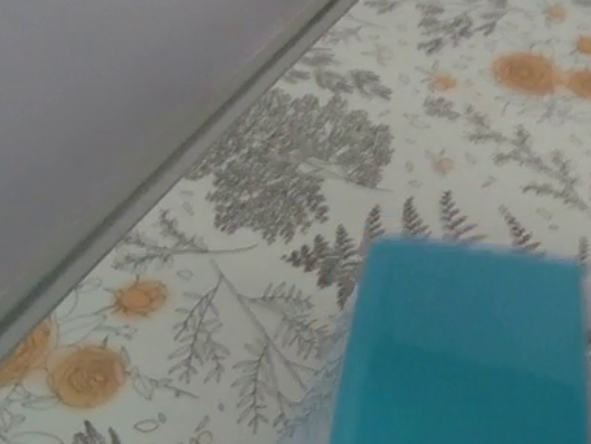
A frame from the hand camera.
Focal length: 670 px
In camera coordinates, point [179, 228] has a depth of 0.336 m.
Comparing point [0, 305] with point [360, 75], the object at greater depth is point [360, 75].
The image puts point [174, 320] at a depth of 0.304 m.
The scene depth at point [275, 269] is 0.316 m.
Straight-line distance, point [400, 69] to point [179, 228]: 0.163 m.
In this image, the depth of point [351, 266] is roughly 0.313 m.
